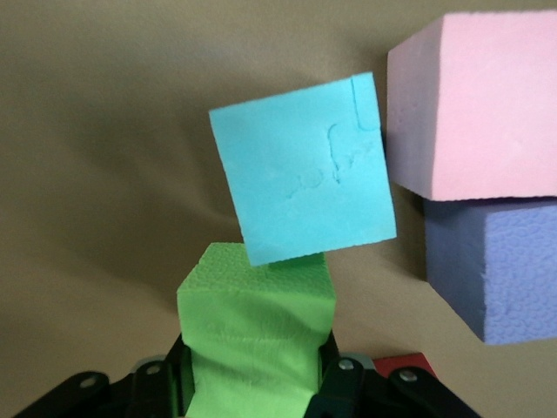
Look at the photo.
Q1. Is the separation between the point at 429,343 and the camera under 4 inches? Return JSON.
A1. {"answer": false}

Q2. dist the point at 518,300 to the green block @ 257,326? Use inches. Return JSON.
A2. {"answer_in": 4.1}

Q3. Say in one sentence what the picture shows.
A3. The picture shows a black gripper holding a green foam block near light blue, pink and periwinkle blocks against a tan surface.

Q4. Identify the one closer to the camera: the green block @ 257,326 or the point at 61,355. Return JSON.
A4. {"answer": "green block @ 257,326"}

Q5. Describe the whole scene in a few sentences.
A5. A black gripper at the bottom of the view holds a green foam block, with a light blue block just beyond it. On the right, a pink block sits next to a periwinkle blue block, and a bit of something red shows behind the gripper. The background is a plain tan surface with soft shadows.

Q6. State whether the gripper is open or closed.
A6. The gripper is closed around a green block.

